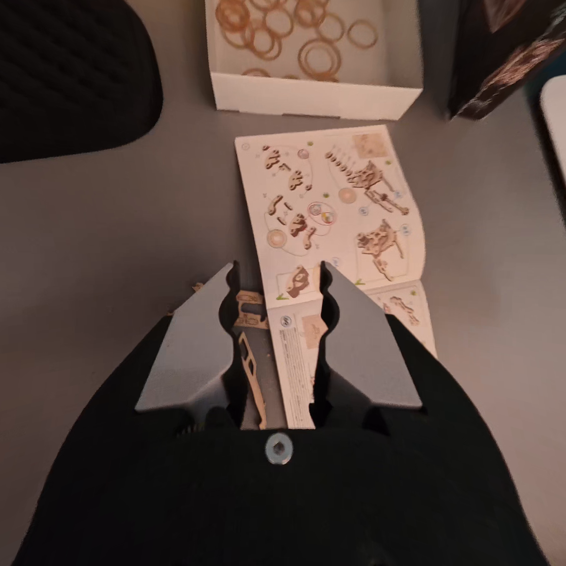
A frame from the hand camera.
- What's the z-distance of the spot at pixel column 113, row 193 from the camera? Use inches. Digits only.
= 7.4
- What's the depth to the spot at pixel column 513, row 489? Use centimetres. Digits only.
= 4.8
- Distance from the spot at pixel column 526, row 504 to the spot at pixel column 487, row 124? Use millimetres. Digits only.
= 357
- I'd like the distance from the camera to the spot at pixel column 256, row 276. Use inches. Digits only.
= 7.8
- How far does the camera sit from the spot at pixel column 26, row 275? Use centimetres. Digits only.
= 17.4
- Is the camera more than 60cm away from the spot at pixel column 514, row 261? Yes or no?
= No.
